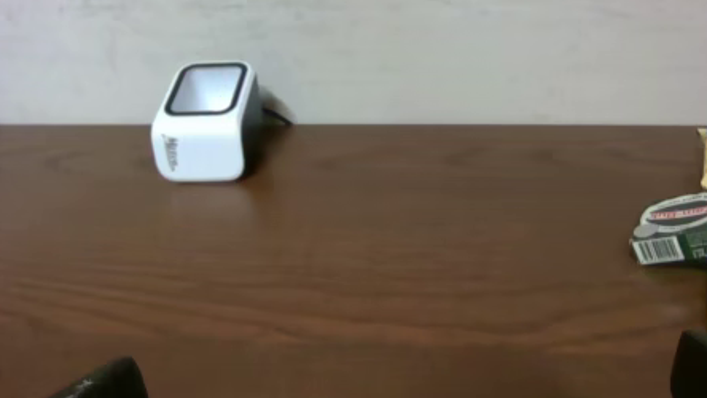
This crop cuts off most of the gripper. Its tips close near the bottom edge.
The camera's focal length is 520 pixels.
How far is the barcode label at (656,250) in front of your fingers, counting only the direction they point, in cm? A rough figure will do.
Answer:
The fingertips would draw even with the barcode label at (656,250) after a forward move of 25 cm.
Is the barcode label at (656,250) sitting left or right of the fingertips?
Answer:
Relative to my fingers, the barcode label at (656,250) is on my right.
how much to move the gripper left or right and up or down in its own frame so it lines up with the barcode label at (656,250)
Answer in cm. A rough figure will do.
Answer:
The sideways and vertical offset from the gripper's axis to the barcode label at (656,250) is 18 cm right and 11 cm down.
